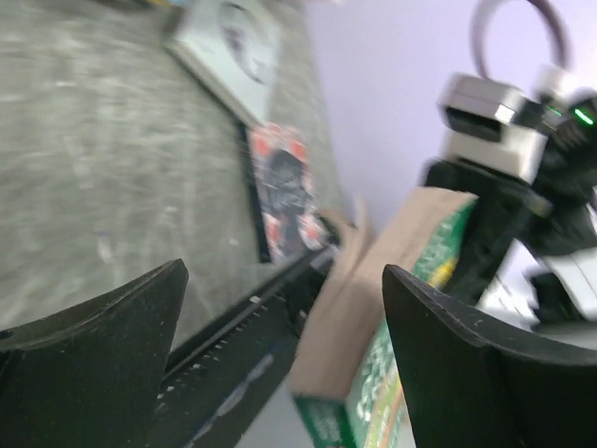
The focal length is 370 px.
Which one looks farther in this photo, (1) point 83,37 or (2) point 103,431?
(1) point 83,37

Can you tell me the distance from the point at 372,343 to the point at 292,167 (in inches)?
17.96

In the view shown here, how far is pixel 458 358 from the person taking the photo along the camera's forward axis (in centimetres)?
7.8

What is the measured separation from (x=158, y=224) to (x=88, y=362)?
0.992 feet

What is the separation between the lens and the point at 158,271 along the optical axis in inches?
4.94

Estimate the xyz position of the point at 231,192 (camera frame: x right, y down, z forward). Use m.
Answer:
(-0.087, -0.041, 0.479)

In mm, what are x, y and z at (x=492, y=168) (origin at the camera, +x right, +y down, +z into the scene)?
(136, -39, 259)

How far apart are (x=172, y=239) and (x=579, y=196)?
14.79 inches

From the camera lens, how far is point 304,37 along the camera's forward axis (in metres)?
0.763

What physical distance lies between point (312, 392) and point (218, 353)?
0.318 m

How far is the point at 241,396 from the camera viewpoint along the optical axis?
1.450ft

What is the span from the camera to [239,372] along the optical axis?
44.5 cm

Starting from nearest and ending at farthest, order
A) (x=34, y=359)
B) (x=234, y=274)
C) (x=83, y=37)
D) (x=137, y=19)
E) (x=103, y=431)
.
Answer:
(x=34, y=359)
(x=103, y=431)
(x=83, y=37)
(x=137, y=19)
(x=234, y=274)

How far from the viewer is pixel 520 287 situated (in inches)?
21.35

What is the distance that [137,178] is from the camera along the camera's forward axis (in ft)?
1.148

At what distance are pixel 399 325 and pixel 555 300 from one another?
1.678 ft

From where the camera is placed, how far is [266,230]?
1.657ft

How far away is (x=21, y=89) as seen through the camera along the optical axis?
267 mm

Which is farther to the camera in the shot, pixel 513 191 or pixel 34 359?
pixel 513 191

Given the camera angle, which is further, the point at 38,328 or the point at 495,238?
the point at 495,238

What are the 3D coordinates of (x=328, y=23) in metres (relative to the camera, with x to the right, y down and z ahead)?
(0.066, -0.439, 0.810)

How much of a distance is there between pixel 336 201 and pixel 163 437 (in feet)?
1.898

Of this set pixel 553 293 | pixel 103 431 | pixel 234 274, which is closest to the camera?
pixel 103 431
